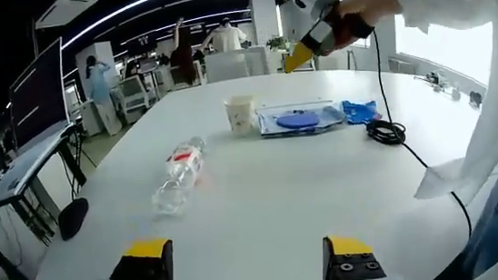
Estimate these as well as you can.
### need width of the paper cup at pixel (242,113)
(A) 1.1 inches
(B) 1.6 inches
(C) 2.3 inches
C

### Depth reading at the blue packet at pixel (301,118)?
(A) 31.1 inches
(B) 18.2 inches
B

### Depth of the paper cup at pixel (242,113) from the viewer?
(A) 15.9 inches
(B) 8.0 inches
(C) 4.0 inches
A

### Find the distance between the white table at pixel (260,203) and the camera.
(A) 10.5 inches
(B) 20.9 inches
(C) 41.8 inches
(D) 5.2 inches
A

